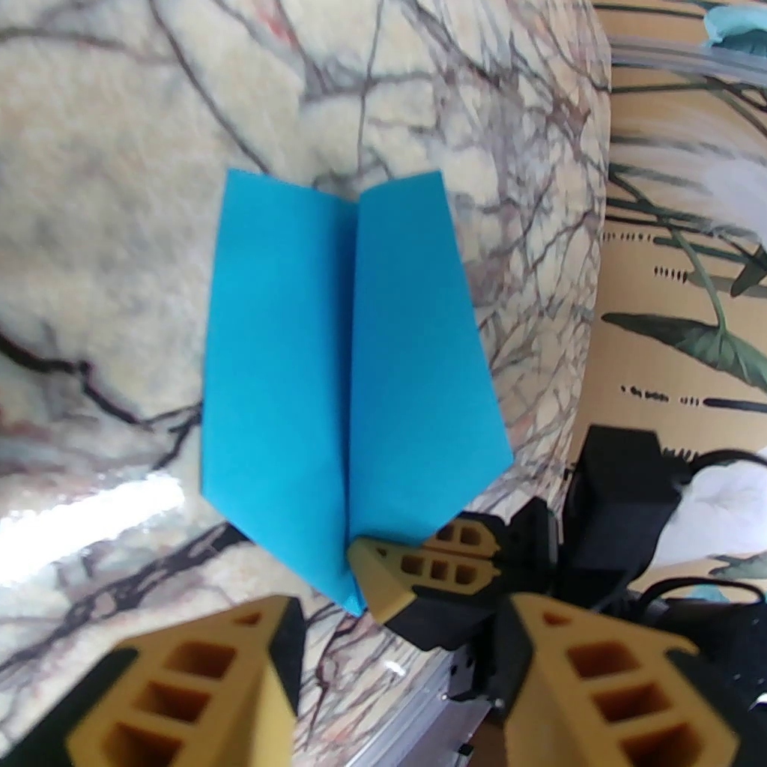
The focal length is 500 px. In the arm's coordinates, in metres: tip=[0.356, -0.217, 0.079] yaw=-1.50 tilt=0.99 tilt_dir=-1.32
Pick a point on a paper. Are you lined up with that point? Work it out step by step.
Paper: at (336, 320)
Where the gripper would land if lowered vertically: (164, 485)
Offset right in the picture ≈ 0.077 m
Offset up in the picture ≈ 0.032 m
Picture right, in the arm's axes = (cos(yaw), sin(yaw)) = (cos(-1.50), sin(-1.50)) = (0.071, -0.997)
Picture up, in the arm's axes = (-sin(yaw), cos(yaw)) = (0.997, 0.071)
Move = offset right × picture right + offset up × picture up = 0.077 × (0.071, -0.997) + 0.032 × (0.997, 0.071) = (0.037, -0.074) m
Target = tip + move = (0.356, -0.217) + (0.037, -0.074) = (0.393, -0.291) m
Length of the move = √(0.037² + (-0.074)²) = 0.083 m
Lined up (within 0.02 m)? 0.083 ≥ 0.02, so no
